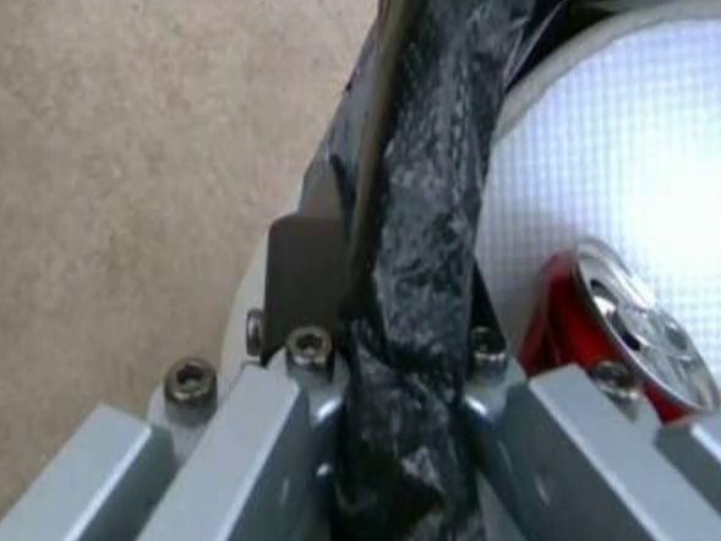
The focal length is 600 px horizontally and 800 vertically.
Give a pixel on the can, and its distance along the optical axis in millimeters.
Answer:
[628, 343], 184 millimeters

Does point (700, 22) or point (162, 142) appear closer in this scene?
point (700, 22)

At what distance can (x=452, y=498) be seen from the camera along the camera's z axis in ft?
0.311

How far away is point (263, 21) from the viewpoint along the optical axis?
502 millimetres

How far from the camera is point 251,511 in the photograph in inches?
2.96

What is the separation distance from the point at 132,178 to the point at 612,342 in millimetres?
335

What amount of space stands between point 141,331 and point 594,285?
0.298 metres

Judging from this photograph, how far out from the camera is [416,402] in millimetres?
95

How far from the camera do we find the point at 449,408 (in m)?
0.096

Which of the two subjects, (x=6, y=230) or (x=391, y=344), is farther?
(x=6, y=230)

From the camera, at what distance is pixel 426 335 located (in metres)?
0.095

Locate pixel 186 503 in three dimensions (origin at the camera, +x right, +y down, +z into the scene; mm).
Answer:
(-21, 21, 71)

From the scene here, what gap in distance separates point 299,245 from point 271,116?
0.380 meters

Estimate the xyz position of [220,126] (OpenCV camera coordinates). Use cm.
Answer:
(-11.0, -8.5, 45.8)

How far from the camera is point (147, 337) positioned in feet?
1.295

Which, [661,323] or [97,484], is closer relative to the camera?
[97,484]

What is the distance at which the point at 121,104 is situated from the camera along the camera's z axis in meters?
0.421

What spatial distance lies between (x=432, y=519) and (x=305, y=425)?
22 millimetres
